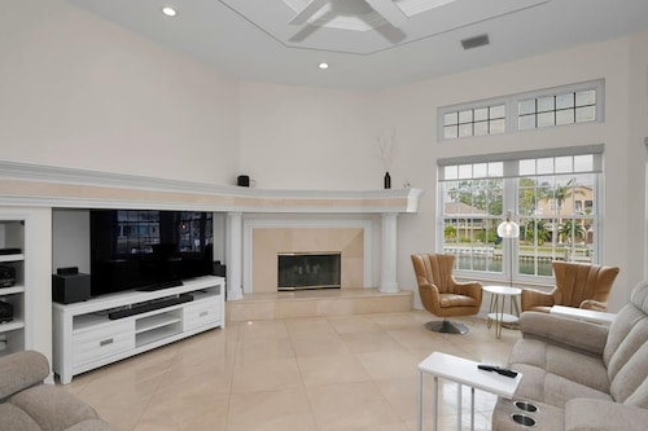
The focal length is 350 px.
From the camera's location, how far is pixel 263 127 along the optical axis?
521 cm

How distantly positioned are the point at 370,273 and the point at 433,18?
136 inches

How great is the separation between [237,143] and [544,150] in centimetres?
411

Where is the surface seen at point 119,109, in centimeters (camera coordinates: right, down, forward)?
(-214, -110, 364)

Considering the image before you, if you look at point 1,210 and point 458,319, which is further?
point 458,319

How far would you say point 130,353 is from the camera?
3.15 metres

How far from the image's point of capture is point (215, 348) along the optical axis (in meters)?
3.52

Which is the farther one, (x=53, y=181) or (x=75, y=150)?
(x=75, y=150)

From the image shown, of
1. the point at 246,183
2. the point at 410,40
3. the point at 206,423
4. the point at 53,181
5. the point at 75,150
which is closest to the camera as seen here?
the point at 206,423

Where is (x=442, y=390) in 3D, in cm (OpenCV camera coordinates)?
(94, 140, 269)

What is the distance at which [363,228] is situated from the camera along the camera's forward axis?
5.50 meters

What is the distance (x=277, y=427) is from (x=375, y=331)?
84.6 inches

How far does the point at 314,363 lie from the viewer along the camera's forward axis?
320 cm

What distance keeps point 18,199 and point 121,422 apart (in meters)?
1.81

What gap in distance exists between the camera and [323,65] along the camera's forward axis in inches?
184

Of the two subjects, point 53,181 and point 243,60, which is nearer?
point 53,181

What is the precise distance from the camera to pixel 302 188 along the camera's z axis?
17.4 ft

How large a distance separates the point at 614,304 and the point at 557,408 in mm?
3387

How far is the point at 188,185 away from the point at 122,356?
186cm

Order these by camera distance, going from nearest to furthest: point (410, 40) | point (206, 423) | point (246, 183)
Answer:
point (206, 423) → point (410, 40) → point (246, 183)

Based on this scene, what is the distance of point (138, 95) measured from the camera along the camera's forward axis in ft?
12.5

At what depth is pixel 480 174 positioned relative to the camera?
498 cm

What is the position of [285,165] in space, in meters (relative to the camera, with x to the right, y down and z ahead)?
(-0.59, -0.75, 5.27)
